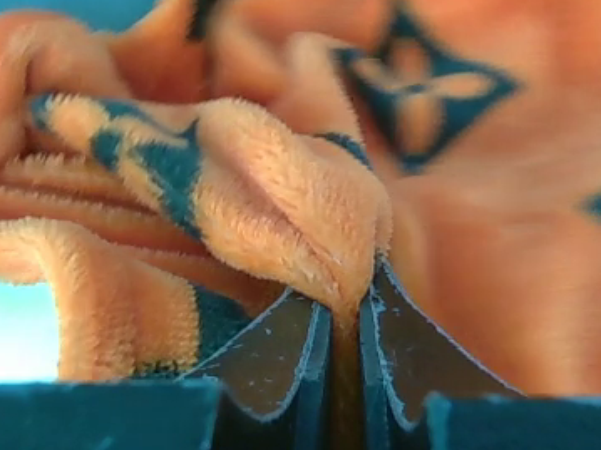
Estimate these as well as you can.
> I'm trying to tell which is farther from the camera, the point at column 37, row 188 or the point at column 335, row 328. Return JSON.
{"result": "point at column 37, row 188"}
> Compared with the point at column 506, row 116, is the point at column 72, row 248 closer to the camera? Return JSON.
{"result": true}
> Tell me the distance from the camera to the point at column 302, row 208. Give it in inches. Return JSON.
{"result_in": 4.8}
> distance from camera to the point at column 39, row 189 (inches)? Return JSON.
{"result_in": 6.1}
